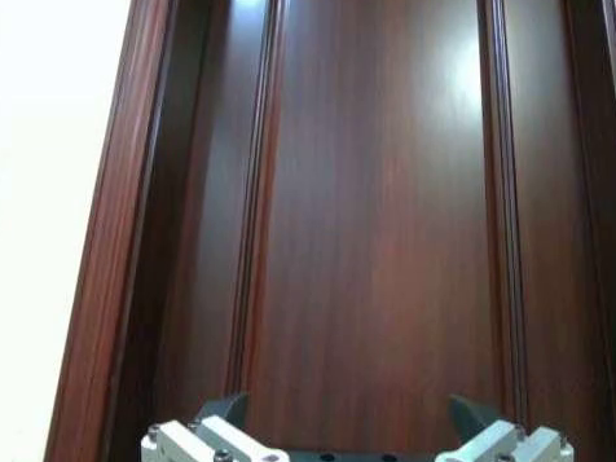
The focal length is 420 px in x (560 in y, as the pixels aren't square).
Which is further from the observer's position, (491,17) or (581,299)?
(491,17)

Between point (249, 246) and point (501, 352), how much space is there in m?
0.405

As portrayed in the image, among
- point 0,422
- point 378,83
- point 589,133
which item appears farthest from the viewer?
point 378,83

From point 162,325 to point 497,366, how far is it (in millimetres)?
499

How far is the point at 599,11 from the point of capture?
25.02 inches

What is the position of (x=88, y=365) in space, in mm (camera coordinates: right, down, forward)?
(-280, 129, 541)

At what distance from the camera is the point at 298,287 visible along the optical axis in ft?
2.174

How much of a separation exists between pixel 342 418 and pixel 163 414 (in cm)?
26.1

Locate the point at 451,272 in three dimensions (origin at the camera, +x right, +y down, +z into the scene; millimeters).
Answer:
(220, 48, 637)

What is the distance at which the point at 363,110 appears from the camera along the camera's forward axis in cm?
74.4

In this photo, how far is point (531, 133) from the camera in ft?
2.239

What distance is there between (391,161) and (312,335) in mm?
257

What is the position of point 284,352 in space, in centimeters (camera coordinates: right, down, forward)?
(-3.6, 13.9, 63.5)

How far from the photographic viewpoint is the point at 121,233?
594 mm

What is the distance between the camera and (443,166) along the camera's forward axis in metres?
0.692

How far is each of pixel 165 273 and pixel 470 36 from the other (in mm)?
605

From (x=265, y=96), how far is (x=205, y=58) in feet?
0.422

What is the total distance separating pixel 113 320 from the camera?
0.556 m

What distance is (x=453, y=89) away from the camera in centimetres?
73.1

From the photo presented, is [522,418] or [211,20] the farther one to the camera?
[211,20]

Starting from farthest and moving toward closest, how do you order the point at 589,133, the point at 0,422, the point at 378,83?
the point at 378,83, the point at 589,133, the point at 0,422

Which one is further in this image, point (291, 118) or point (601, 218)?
point (291, 118)

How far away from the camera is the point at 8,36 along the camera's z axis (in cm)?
53.6
